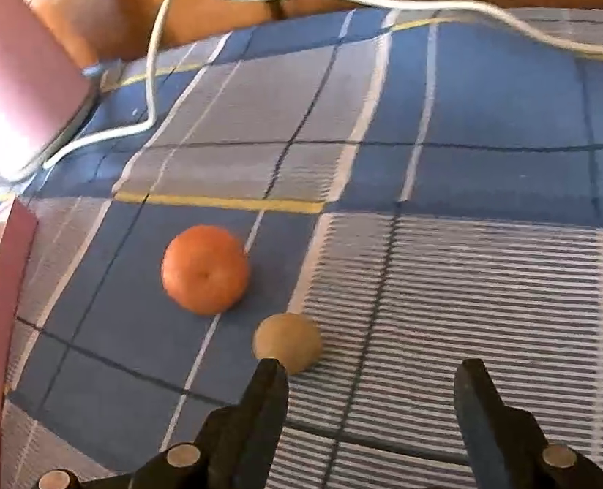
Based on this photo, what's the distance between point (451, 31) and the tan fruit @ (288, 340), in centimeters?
21.9 cm

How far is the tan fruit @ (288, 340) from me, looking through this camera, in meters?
0.173 m

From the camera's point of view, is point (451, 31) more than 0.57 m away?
Nope

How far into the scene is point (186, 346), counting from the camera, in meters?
0.212 m

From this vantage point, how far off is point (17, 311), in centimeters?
27.7 cm

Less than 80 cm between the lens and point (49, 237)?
Yep

